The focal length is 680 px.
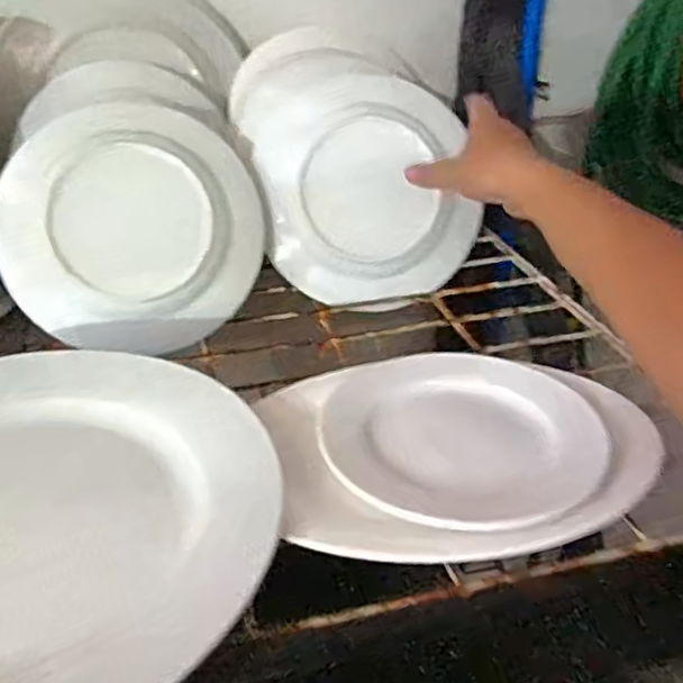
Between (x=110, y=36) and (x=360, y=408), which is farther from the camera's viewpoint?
(x=110, y=36)

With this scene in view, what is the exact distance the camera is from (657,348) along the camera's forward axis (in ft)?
1.142

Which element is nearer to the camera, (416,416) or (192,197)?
(416,416)

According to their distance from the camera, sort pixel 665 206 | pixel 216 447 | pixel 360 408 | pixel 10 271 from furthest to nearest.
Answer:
pixel 665 206, pixel 10 271, pixel 360 408, pixel 216 447

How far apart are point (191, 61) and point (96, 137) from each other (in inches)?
7.64

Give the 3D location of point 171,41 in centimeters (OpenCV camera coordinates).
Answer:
(-16.5, -29.2, 66.1)

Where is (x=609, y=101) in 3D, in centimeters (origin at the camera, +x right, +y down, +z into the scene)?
(32.6, -29.1, 82.6)

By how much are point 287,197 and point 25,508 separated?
0.330 m

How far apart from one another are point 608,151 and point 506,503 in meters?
0.659

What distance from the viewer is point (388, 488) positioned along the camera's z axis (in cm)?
34.7

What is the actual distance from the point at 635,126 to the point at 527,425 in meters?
0.576

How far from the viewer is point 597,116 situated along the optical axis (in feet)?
2.785

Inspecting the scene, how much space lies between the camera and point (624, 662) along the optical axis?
61.5cm

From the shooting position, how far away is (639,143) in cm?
81.8

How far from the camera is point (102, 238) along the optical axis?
0.507 metres

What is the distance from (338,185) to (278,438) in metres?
0.263

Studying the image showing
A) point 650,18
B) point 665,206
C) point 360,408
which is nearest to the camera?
point 360,408

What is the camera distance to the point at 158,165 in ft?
1.702

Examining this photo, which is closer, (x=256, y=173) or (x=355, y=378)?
(x=355, y=378)

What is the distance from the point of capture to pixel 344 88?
58.5 centimetres

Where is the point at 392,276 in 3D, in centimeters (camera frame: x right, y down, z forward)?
(4.4, -5.6, 59.1)

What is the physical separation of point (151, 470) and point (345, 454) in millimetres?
103

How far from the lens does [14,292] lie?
0.507 metres
